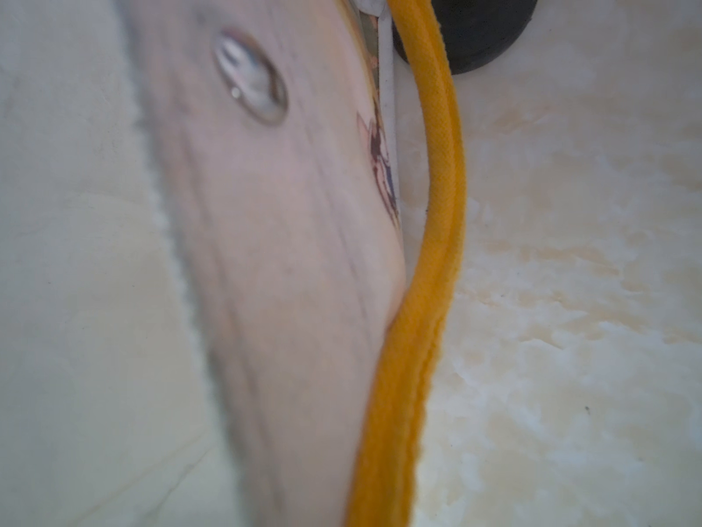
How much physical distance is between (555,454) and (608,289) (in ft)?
0.37

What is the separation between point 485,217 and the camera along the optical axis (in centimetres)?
24.1

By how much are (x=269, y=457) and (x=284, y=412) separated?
13 millimetres

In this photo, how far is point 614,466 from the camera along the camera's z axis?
219mm

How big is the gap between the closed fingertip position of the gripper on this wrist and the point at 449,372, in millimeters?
172

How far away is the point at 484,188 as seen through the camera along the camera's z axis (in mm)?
242

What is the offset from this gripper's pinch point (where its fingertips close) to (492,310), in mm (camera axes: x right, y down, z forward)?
(115, -15, 142)

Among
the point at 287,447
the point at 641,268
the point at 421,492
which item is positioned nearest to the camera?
the point at 287,447

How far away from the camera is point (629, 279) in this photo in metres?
0.22

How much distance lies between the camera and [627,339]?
0.22 metres

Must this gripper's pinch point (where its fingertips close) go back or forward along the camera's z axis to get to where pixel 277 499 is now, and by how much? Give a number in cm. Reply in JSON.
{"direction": "back", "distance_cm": 3.7}

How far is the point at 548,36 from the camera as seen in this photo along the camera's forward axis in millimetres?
235

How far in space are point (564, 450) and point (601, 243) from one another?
13.6 cm

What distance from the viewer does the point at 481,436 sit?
23.6cm

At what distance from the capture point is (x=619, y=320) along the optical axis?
22.0 centimetres

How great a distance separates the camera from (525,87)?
23.7cm

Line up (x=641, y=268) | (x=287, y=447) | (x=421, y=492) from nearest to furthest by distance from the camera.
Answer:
(x=287, y=447) < (x=641, y=268) < (x=421, y=492)

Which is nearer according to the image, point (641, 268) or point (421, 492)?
point (641, 268)

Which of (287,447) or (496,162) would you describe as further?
(496,162)

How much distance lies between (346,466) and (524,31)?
0.987 ft

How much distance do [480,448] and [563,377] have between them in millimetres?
76

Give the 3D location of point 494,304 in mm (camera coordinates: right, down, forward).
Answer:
(107, 28, 238)

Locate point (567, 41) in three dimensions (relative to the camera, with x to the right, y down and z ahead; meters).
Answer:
(0.159, -0.154, 0.232)

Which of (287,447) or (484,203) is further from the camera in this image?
(484,203)

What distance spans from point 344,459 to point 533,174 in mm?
231

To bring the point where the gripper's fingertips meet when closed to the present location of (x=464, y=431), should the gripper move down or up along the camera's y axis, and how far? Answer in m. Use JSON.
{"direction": "down", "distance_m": 0.071}

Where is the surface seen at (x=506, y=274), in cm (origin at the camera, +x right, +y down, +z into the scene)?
(11.5, 0.7, 23.6)
